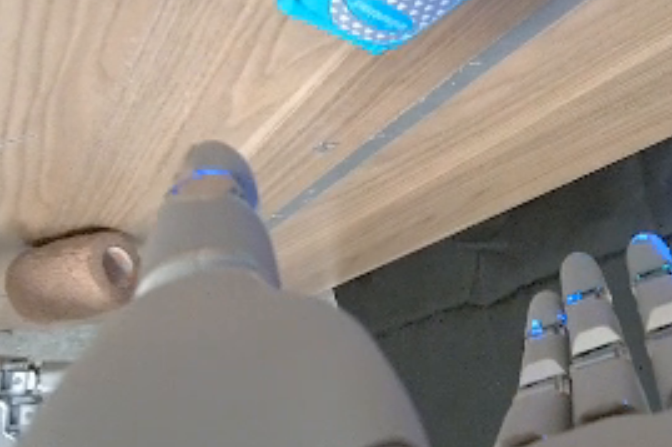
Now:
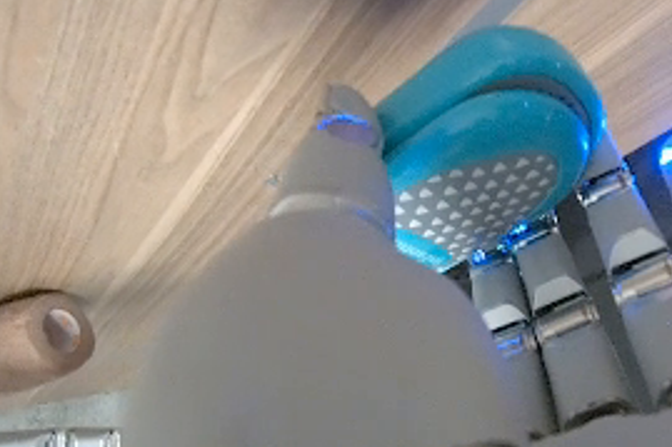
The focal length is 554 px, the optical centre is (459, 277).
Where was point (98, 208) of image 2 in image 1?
[162, 162]
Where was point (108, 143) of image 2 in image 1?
[181, 109]
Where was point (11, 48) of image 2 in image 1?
[111, 28]
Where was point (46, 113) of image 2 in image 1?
[131, 82]
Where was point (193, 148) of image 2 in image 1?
[255, 117]
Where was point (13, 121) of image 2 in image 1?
[102, 86]
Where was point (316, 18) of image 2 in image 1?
hidden
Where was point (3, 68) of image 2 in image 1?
[102, 44]
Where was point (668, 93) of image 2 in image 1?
out of view
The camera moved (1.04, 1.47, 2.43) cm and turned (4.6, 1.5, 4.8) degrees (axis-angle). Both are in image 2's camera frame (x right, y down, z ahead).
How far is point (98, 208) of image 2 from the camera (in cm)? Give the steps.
Same point in image 1: (162, 162)
Lens distortion: small, but non-square pixels can throw off triangulation
Estimated depth ≈ 32.3 cm
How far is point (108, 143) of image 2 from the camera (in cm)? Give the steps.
Same point in image 1: (181, 109)
Lens distortion: small, but non-square pixels can throw off triangulation
Estimated depth ≈ 26.8 cm
